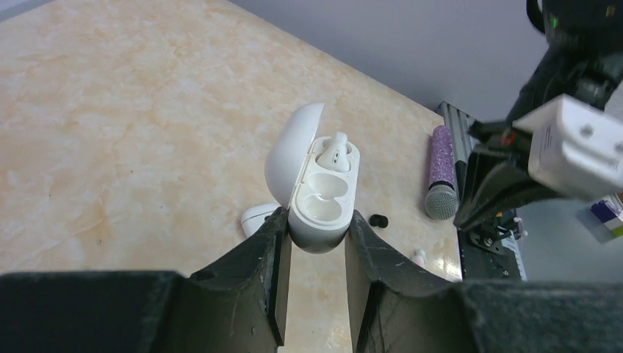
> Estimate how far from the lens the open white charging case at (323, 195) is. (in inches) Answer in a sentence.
The open white charging case at (323, 195) has a depth from the camera of 5.1 in.
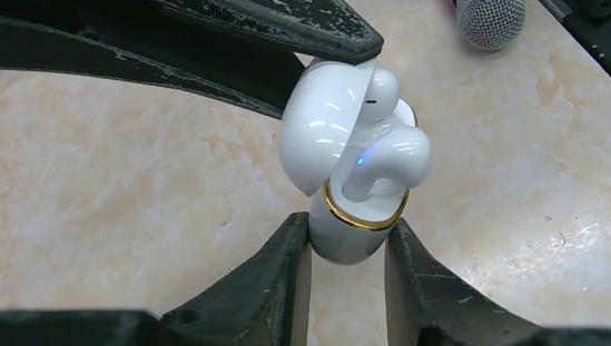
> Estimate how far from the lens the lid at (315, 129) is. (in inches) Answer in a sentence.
The lid at (315, 129) has a depth from the camera of 4.4 in.
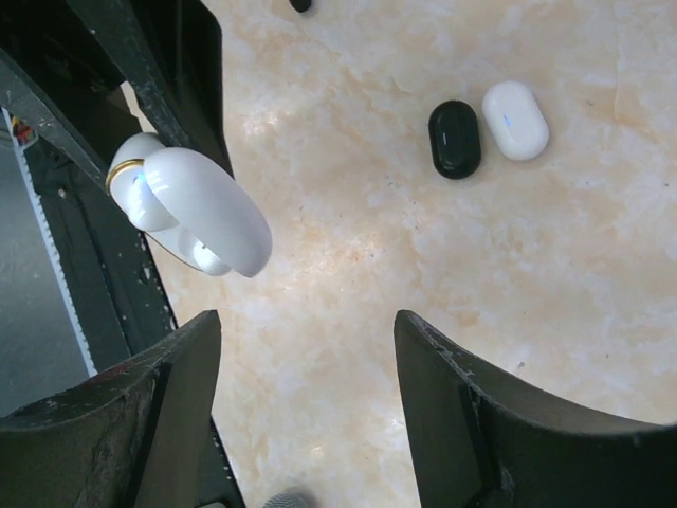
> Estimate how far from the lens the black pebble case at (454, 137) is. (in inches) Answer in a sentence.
The black pebble case at (454, 137) has a depth from the camera of 15.2 in.
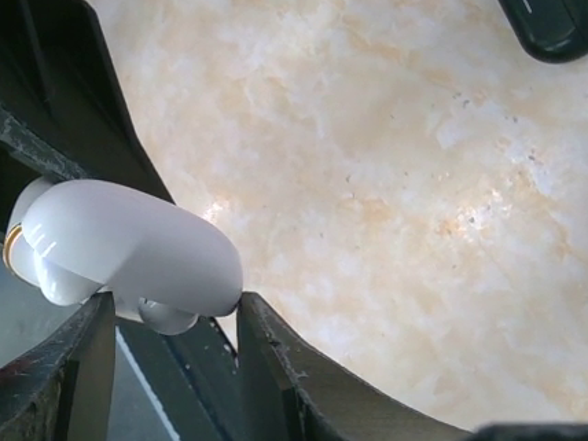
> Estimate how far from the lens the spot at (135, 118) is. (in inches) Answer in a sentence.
The spot at (135, 118) has a depth from the camera of 20.7 in.
